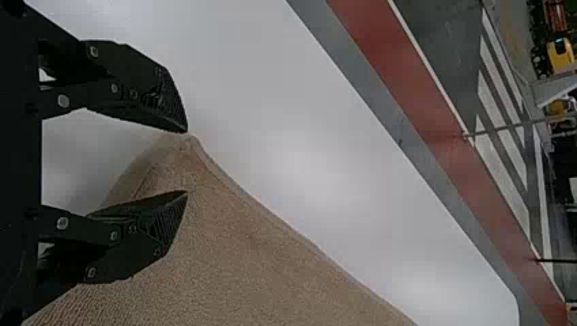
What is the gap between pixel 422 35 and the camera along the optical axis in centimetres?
297.1

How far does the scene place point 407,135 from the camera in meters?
2.345

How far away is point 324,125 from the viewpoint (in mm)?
379

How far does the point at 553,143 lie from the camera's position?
695.6 cm

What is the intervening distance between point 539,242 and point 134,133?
21.081 feet

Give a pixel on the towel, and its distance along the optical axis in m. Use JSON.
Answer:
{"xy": [245, 258], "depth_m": 0.270}

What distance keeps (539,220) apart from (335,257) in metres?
6.479

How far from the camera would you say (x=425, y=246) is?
19.64 inches

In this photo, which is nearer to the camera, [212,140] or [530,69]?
[212,140]

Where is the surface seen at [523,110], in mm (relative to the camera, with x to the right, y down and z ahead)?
(4587, -1004, 5702)

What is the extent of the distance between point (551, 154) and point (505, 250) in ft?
16.495

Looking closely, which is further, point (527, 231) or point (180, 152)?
point (527, 231)

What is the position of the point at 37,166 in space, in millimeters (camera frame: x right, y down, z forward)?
(-84, 2, 98)

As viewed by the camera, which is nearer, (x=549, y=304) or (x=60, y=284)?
(x=60, y=284)

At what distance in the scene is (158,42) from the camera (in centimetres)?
25.1

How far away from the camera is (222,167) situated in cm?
27.1

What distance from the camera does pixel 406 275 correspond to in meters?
0.443

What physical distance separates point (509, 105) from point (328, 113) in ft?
20.051
